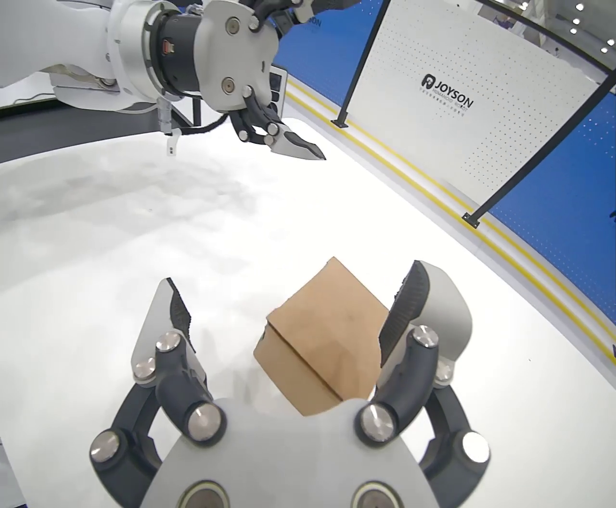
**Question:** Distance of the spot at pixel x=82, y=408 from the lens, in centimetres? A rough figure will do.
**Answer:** 16 cm from the camera.

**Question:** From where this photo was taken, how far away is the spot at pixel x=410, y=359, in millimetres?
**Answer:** About 70 mm from the camera.

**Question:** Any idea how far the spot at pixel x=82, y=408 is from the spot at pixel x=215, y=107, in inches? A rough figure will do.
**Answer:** That's roughly 10 in.

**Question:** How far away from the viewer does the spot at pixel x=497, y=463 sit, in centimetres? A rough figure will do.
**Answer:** 21 cm.

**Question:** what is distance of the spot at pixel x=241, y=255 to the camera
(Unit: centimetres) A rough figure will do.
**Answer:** The spot at pixel x=241, y=255 sits about 28 cm away.

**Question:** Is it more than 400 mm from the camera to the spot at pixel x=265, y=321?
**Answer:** Nope.

